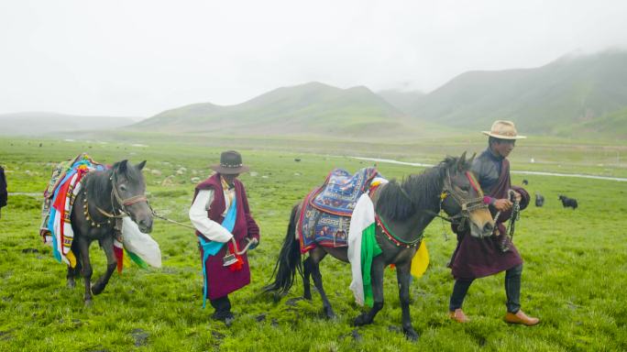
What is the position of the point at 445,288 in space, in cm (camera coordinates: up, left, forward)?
(-210, -247, 669)

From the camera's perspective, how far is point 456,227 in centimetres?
530

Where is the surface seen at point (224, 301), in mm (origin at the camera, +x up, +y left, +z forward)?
(-1873, 1338, 5367)

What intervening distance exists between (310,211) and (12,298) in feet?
16.2

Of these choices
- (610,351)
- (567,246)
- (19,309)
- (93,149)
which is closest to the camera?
(610,351)

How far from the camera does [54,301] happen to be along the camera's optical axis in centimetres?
563

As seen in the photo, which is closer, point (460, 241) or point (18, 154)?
point (460, 241)

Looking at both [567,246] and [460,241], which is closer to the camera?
[460,241]

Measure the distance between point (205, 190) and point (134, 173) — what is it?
3.78 ft

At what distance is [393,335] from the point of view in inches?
190

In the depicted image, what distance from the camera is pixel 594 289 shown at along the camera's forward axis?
6.27m

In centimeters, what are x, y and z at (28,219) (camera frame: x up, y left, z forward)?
(-152, 996, 1255)

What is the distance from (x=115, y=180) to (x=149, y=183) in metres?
20.6

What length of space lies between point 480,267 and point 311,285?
322 centimetres

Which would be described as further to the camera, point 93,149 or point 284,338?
point 93,149

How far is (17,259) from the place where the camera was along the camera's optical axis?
7453 millimetres

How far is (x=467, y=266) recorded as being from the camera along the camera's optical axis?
5125 mm

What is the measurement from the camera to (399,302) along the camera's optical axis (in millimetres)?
6055

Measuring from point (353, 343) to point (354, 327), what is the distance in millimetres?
509

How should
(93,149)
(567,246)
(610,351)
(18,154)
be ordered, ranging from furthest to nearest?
1. (93,149)
2. (18,154)
3. (567,246)
4. (610,351)

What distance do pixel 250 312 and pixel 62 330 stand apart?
2.50 metres

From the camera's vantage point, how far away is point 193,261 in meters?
8.29

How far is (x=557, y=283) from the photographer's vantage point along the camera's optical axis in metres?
6.78
